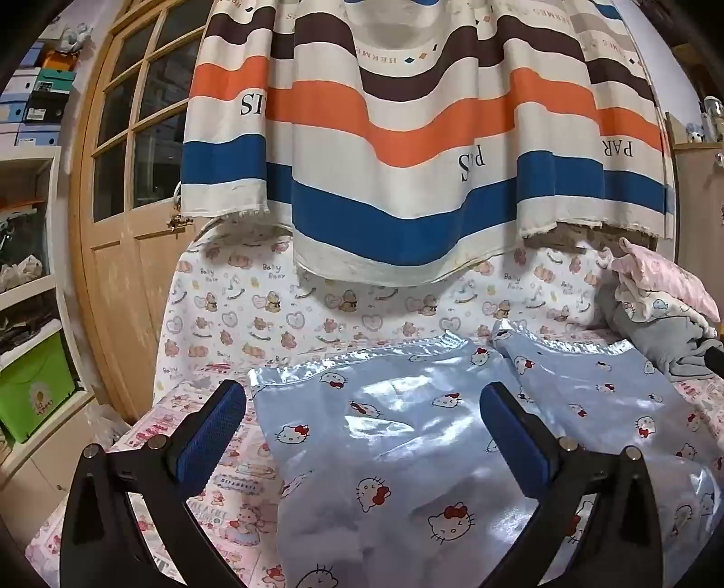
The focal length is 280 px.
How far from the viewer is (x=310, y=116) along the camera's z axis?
0.283 m

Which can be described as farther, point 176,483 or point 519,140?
point 519,140

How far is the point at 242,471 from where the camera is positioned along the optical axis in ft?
0.589

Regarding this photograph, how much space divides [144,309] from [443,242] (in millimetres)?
862

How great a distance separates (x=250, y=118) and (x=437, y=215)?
28.2 cm

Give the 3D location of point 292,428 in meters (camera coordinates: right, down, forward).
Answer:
(-0.063, 0.117, 0.232)

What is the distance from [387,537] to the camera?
0.124 metres

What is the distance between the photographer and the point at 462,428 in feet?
0.721

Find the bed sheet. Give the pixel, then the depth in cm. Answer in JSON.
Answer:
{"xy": [217, 488], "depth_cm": 15.7}

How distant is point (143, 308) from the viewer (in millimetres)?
681

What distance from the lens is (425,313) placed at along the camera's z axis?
436mm

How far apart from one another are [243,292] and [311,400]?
0.853ft

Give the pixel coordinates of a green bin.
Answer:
(31,389)

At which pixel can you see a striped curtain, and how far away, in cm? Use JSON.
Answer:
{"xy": [407, 135], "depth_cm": 32.8}

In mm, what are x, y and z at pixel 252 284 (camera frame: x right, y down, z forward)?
(-181, -29, 442)

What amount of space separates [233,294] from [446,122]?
16.62 inches

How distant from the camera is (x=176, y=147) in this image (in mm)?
542

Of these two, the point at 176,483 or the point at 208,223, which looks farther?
the point at 208,223

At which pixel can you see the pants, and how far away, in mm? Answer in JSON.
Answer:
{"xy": [384, 452], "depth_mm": 199}

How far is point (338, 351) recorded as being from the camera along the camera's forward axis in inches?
15.31

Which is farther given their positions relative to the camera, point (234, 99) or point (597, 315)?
point (597, 315)
